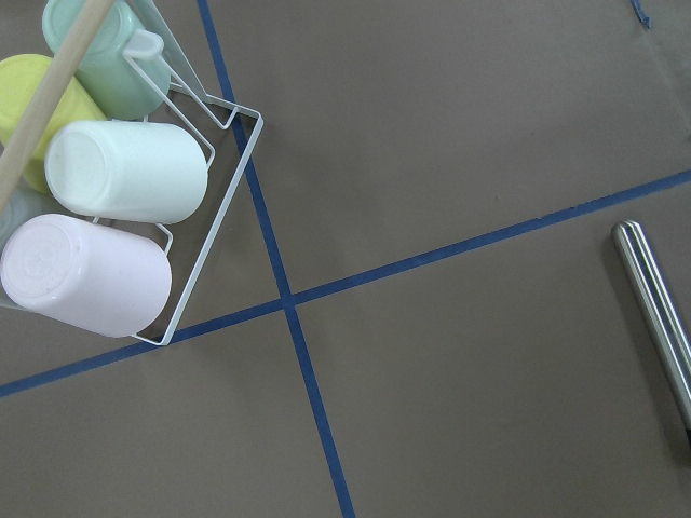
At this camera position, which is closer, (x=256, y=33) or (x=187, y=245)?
(x=187, y=245)

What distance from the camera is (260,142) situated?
47.0cm

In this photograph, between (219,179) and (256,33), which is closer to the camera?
(219,179)

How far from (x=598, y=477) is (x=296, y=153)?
14.76 inches

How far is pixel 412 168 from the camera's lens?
0.459 meters

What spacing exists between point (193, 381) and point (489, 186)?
31.1 centimetres

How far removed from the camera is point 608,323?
42.4 centimetres

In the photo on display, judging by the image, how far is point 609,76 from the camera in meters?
0.468

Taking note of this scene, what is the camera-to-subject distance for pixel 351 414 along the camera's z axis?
41.9 cm

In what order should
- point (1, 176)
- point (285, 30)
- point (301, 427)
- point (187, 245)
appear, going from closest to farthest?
point (1, 176) → point (301, 427) → point (187, 245) → point (285, 30)

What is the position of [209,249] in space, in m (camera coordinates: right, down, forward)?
(-0.122, -0.011, 0.452)

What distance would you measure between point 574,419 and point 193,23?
0.506m

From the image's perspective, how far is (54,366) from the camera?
0.437 metres

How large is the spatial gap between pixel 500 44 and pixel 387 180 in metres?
0.174

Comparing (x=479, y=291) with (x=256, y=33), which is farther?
(x=256, y=33)

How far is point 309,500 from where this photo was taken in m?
0.407

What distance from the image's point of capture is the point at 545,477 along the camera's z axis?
402 millimetres

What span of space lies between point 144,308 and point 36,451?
0.658 ft

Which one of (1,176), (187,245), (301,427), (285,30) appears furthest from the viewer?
(285,30)

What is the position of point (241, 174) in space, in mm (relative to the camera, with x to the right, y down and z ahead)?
(-97, -81, 464)

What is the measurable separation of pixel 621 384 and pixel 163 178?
39.0 cm

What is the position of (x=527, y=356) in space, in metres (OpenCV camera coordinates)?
(0.152, 0.080, 0.422)

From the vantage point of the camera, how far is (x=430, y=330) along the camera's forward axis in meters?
0.429
